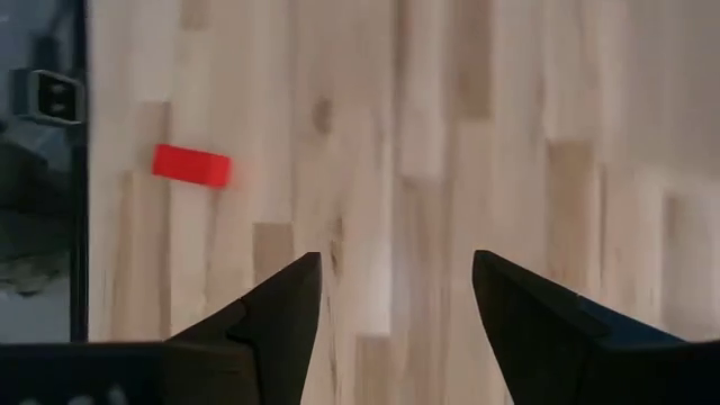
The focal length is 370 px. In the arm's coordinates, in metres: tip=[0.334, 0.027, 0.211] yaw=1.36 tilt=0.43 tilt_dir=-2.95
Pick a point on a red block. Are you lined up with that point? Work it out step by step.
Red block: pixel (186, 164)
Where the gripper would land: (422, 233)
Error right in the picture ≈ -0.210 m
Error up in the picture ≈ 0.060 m
Picture right, in the arm's axes = (cos(yaw), sin(yaw)) = (cos(1.36), sin(1.36)) = (0.209, 0.978)
Picture up, in the arm's axes = (-sin(yaw), cos(yaw)) = (-0.978, 0.209)
Move = error right × picture right + error up × picture up = -0.210 × (0.209, 0.978) + 0.060 × (-0.978, 0.209) = (-0.103, -0.193) m
Goal = tip + move = (0.334, 0.027) + (-0.103, -0.193) = (0.231, -0.166) m
Distance to move = √((-0.103)² + (-0.193)²) = 0.219 m
Lined up (within 0.02 m)? 0.219 ≥ 0.02, so no
